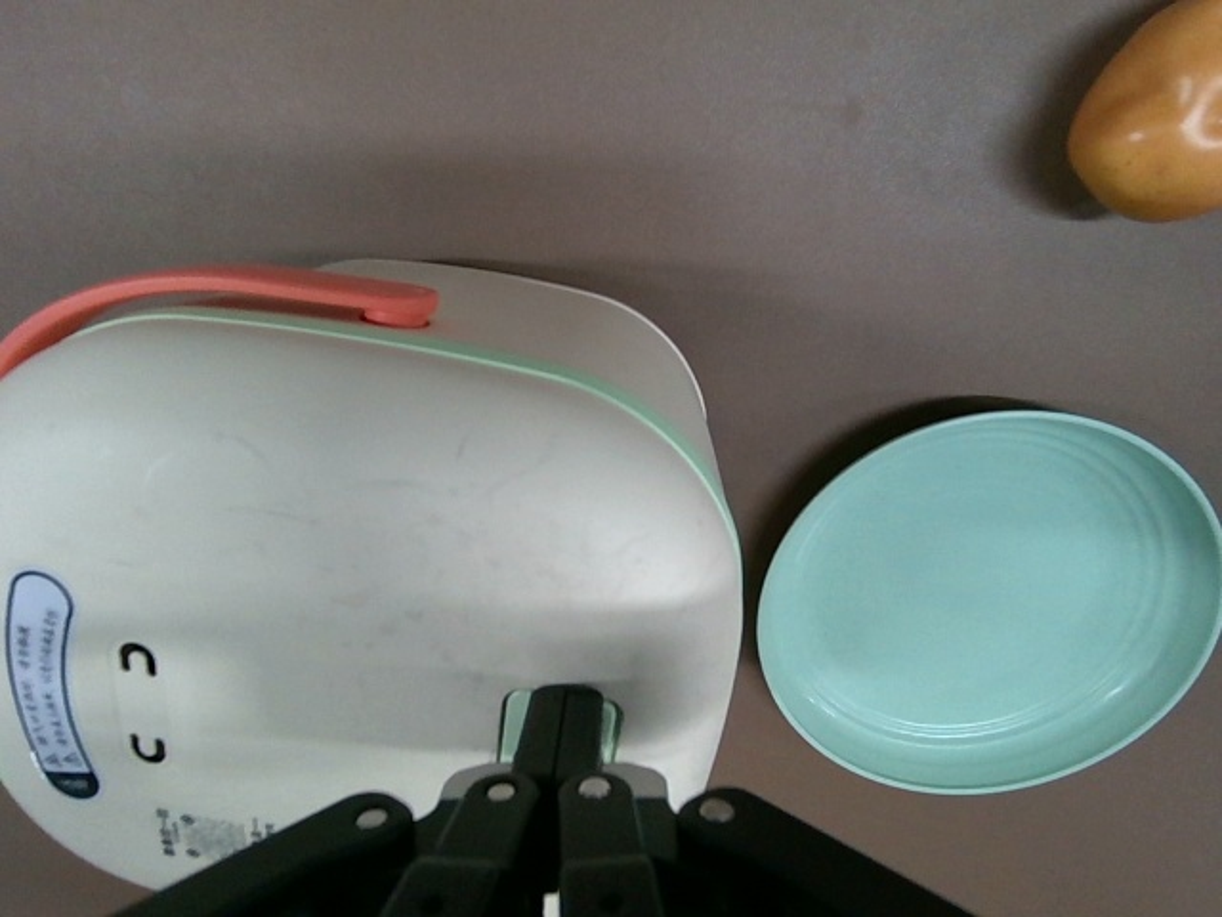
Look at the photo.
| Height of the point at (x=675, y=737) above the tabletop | 7 inches |
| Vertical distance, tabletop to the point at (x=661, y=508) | 7 inches |
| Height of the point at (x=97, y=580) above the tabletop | 7 inches |
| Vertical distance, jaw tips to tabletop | 7 inches |
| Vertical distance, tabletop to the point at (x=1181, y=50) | 2 inches |
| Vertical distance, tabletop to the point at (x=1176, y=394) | 0 inches |
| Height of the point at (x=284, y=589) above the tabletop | 7 inches |
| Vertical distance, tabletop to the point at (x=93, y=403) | 7 inches |
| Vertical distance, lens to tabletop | 12 inches |
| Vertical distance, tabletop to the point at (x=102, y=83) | 0 inches |
